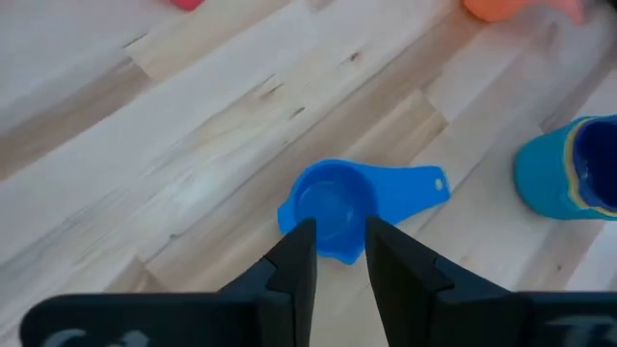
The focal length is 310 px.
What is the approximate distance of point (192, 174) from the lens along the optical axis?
0.741 feet

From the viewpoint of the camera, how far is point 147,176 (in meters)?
0.22

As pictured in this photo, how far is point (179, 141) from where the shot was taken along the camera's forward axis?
0.752ft

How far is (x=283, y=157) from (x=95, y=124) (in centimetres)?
13.5

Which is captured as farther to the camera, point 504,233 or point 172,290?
point 504,233

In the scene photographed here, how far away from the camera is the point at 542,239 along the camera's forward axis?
0.936 feet

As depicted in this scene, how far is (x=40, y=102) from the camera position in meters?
0.21

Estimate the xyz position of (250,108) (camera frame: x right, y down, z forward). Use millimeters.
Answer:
(-48, -54, 247)

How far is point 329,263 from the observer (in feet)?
0.77

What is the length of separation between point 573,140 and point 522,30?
16.4 cm

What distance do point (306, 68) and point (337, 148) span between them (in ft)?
0.25

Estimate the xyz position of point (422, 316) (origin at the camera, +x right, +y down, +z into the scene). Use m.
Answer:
(0.023, 0.029, 0.063)

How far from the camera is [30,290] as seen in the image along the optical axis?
0.19m

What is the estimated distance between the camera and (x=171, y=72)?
23.9 centimetres

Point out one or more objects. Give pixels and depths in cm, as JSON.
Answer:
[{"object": "small blue measuring cup", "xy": [333, 204], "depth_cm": 23.8}]

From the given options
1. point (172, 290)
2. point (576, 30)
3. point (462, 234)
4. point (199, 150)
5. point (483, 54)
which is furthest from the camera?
point (576, 30)

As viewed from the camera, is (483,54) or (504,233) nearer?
(504,233)

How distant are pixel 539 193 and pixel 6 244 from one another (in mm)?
392
